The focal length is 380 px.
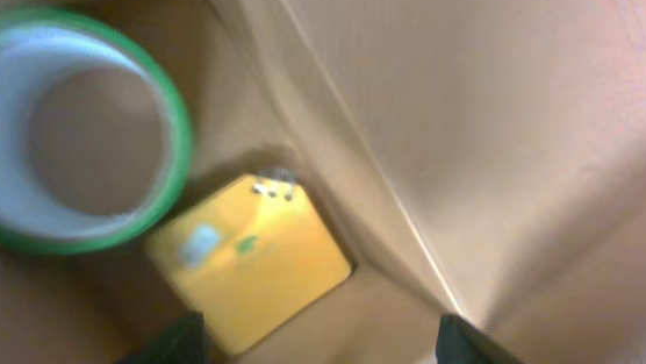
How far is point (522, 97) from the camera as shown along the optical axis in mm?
136

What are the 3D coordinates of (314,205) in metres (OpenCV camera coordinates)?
(-0.005, 0.014, 0.218)

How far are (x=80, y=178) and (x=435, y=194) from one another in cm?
17.5

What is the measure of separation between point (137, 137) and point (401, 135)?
0.143 metres

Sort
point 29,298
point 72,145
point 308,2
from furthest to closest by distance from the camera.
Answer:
1. point 72,145
2. point 29,298
3. point 308,2

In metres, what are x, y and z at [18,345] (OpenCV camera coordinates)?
(-0.117, 0.063, 0.142)

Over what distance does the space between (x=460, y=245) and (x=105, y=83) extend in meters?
0.186

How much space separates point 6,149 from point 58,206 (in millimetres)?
35

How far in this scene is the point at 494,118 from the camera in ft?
0.438

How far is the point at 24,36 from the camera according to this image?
13.9 centimetres

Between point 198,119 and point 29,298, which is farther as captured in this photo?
point 198,119

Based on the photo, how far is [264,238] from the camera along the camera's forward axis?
0.199 metres

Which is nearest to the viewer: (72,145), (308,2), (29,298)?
(308,2)

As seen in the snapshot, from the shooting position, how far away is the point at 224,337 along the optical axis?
199 mm

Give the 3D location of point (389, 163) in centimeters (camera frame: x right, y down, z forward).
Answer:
(2.2, -0.6, 12.5)

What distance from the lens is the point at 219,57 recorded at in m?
0.205

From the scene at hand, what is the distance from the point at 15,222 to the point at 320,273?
14.3 centimetres

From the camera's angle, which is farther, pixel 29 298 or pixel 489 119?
pixel 29 298

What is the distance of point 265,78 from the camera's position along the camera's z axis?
188mm

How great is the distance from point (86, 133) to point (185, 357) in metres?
0.157

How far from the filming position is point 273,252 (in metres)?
0.201

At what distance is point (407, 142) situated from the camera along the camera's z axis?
126 mm

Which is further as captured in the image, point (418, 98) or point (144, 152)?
point (144, 152)
